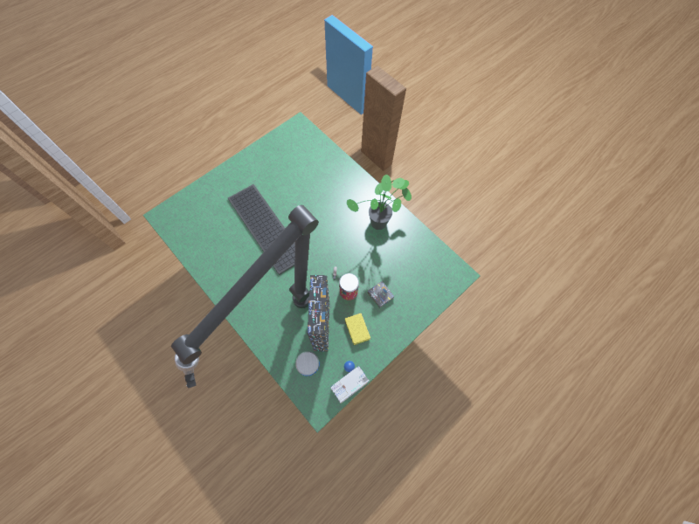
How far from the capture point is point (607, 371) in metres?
2.04

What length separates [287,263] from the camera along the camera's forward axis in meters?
1.57

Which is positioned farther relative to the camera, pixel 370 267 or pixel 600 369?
pixel 600 369

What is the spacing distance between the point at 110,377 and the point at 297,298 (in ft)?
4.15

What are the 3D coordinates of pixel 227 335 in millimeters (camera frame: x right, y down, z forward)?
(-653, 395, 2076)

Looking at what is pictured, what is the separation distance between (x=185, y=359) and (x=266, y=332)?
0.47 m

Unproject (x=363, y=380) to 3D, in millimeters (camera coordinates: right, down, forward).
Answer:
(47, 411, 1347)

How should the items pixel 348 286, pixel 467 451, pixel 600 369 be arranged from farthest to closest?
pixel 600 369 → pixel 467 451 → pixel 348 286

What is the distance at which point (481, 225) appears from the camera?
2.36 m

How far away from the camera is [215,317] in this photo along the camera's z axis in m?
1.03

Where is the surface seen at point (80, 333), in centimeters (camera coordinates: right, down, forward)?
(-143.3, 38.0, 206.8)

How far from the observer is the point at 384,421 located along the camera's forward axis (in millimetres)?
1924

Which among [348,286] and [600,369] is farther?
[600,369]

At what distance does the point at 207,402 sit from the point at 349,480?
0.79 meters

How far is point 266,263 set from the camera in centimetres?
102.1

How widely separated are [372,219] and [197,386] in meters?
1.25

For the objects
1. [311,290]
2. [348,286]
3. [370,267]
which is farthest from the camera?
[370,267]

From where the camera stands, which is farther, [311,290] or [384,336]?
[384,336]

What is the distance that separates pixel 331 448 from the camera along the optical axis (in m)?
1.87

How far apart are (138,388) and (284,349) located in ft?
3.35

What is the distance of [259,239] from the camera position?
1.61 metres

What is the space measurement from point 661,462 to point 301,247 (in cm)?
207.6

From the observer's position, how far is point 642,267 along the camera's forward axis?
7.451 feet
